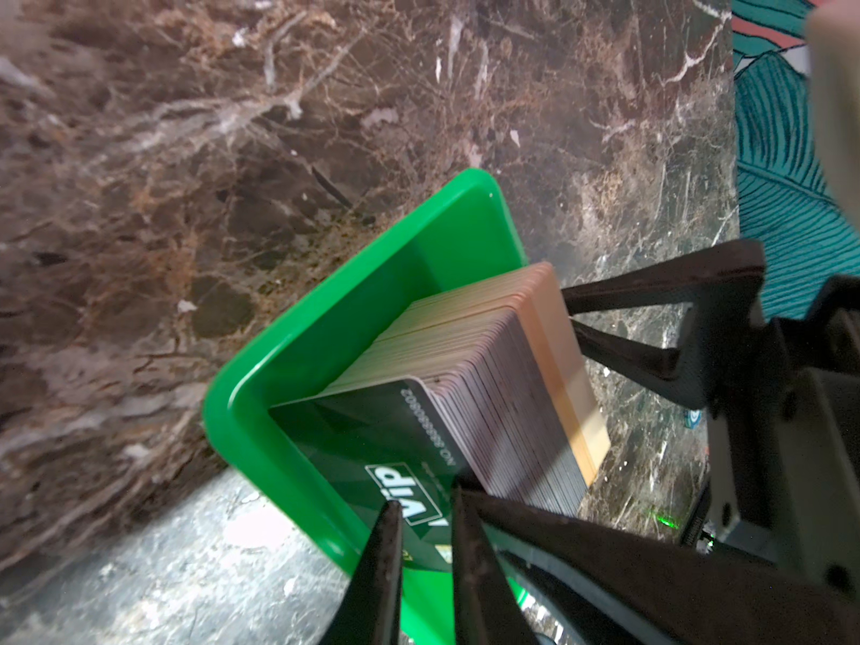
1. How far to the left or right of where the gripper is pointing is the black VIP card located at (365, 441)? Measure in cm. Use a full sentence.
The lateral shift required before the jaws line up with the black VIP card located at (365, 441) is 1.5 cm left.
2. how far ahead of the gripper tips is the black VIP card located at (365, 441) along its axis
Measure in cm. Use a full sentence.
The forward offset of the black VIP card located at (365, 441) from the gripper's fingertips along the gripper's pointing direction is 1.5 cm.
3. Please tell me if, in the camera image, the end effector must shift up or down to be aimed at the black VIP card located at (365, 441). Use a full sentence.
To line up on the black VIP card located at (365, 441), the camera view shows the gripper should go up.
